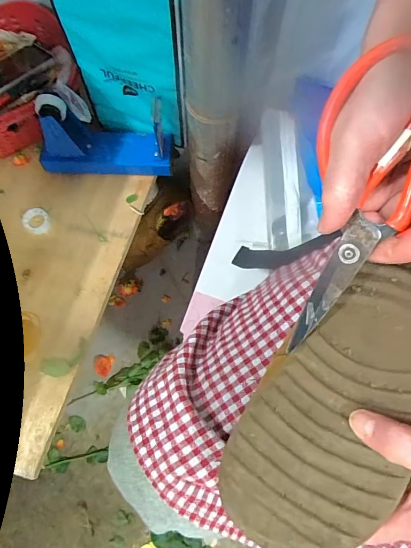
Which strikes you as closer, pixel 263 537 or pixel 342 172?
pixel 342 172

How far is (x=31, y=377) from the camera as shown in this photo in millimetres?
499

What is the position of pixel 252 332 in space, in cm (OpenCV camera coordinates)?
(4.2, 5.2, 32.7)

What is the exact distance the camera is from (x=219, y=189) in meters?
0.672

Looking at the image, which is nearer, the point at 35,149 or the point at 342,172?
the point at 342,172

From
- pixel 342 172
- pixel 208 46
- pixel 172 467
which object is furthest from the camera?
pixel 208 46

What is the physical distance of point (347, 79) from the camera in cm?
19.9

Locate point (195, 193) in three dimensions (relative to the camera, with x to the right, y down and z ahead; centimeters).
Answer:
(-2.0, -15.5, 70.8)

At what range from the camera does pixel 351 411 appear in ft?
0.713

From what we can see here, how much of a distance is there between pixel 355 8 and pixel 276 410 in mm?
457

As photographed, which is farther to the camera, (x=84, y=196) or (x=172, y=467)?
(x=84, y=196)

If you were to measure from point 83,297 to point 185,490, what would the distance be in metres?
0.322

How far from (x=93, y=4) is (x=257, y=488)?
0.479 metres

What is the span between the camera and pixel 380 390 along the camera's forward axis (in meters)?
0.217

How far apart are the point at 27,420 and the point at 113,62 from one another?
1.570 ft

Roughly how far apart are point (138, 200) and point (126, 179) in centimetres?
4.6

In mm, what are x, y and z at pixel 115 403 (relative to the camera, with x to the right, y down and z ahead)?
(-191, 276, 780)

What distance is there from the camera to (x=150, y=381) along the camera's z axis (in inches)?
13.31

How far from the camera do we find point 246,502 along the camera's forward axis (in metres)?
0.221

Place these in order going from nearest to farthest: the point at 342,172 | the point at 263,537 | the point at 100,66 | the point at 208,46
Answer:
the point at 342,172, the point at 263,537, the point at 208,46, the point at 100,66

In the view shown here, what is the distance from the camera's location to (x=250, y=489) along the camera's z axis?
0.222 meters

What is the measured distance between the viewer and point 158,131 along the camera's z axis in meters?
0.523

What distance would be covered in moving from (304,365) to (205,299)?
0.257 m
